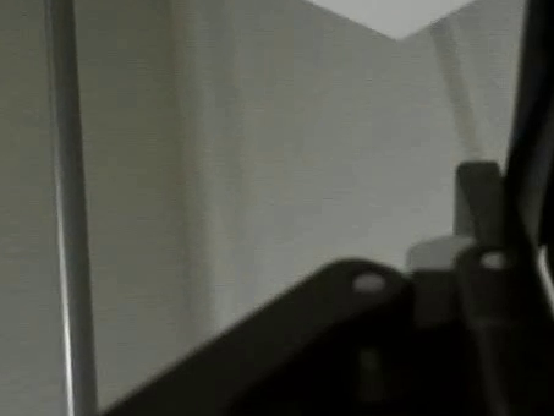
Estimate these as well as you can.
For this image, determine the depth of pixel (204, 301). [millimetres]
It's roughly 892 mm from the lens.
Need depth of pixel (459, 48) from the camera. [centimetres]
69.5 cm or so.
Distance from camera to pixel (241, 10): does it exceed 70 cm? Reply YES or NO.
YES
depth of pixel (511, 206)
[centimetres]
I'd estimate 14.6 cm.
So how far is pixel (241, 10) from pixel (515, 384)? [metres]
Estimated: 0.852 m.
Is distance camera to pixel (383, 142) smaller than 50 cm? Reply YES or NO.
NO
